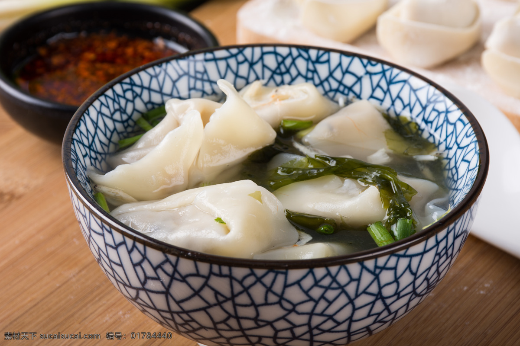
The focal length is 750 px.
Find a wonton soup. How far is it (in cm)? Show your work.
Position in the image: (273, 175)
Edges: (88, 173), (442, 177)
Apparent size = √((442 - 88)² + (177 - 173)²) = 354 px
Real size ≈ 13.8 cm
Depth = focal length · real size / apparent size = 750 · 13.8 / 354 = 29.2 cm
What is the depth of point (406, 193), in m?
0.288
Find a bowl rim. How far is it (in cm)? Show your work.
Position in the image: (277, 264)
Edges: (65, 174), (483, 183)
Apparent size = √((483 - 65)² + (183 - 174)²) = 418 px
Real size ≈ 12.6 cm
Depth = focal length · real size / apparent size = 750 · 12.6 / 418 = 22.6 cm
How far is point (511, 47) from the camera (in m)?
0.420
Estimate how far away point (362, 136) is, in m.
0.323
